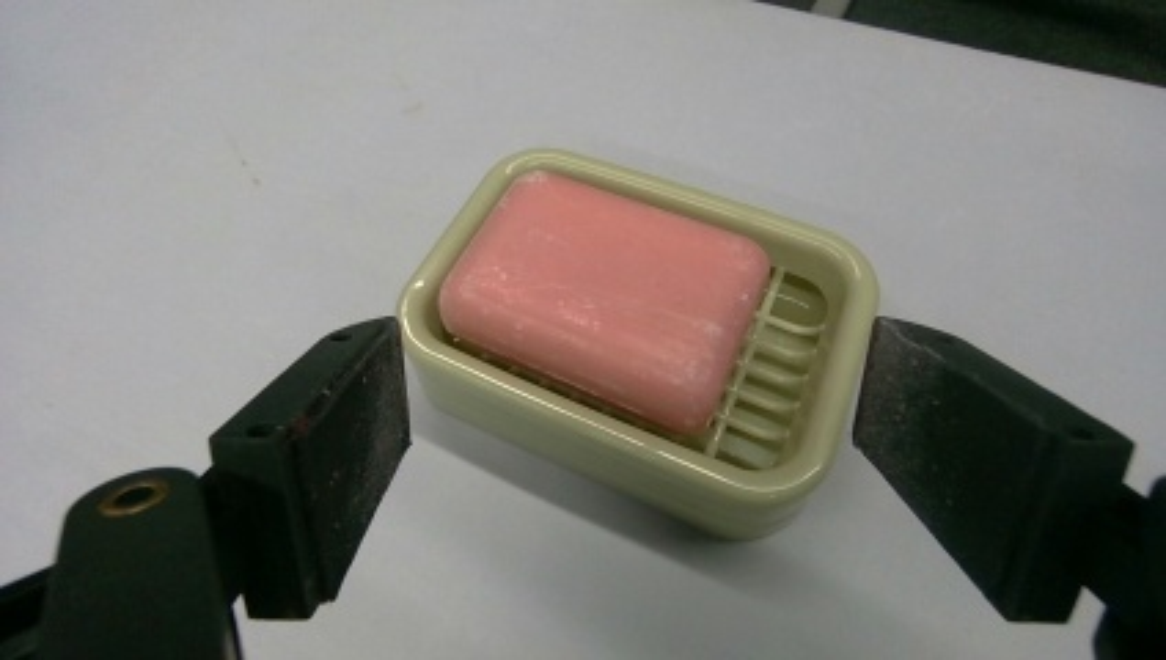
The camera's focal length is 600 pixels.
<question>Locate a cream soap dish with one point. Not visible? Then just say "NOT_FOUND".</question>
<answer>[647, 460]</answer>
